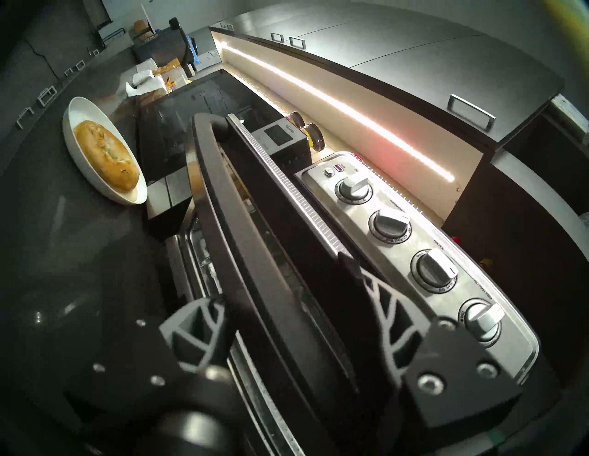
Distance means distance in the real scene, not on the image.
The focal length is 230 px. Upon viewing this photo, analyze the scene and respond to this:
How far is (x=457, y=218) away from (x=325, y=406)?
0.636 metres

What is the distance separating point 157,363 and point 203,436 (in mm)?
25

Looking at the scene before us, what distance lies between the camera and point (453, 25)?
0.792 meters

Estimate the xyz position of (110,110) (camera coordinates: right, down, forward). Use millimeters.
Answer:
(-390, -241, 410)

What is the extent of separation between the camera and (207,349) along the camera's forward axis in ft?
0.224

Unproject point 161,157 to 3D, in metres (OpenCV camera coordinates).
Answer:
(-0.259, -0.129, 0.423)

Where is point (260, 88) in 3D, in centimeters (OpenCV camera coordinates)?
(-20.3, -88.1, 140.4)

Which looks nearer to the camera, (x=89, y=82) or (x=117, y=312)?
(x=117, y=312)

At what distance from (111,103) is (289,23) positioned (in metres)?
1.100

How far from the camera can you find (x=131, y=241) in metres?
0.277

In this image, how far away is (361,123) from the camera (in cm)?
76.7

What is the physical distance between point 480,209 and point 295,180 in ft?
1.467

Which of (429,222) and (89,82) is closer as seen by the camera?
(429,222)

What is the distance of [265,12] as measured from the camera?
145.1 cm

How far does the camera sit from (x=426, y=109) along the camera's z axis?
463 mm

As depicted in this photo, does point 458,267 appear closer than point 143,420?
No

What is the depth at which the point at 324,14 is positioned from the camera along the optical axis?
3.535ft

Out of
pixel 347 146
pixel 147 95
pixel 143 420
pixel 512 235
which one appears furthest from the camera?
pixel 347 146

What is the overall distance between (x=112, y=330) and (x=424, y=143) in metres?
0.712

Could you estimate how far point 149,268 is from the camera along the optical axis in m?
0.286

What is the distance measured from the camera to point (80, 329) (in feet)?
0.440

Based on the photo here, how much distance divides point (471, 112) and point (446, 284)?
0.405 m

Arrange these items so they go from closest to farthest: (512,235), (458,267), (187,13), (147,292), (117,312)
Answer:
(117,312)
(458,267)
(147,292)
(512,235)
(187,13)
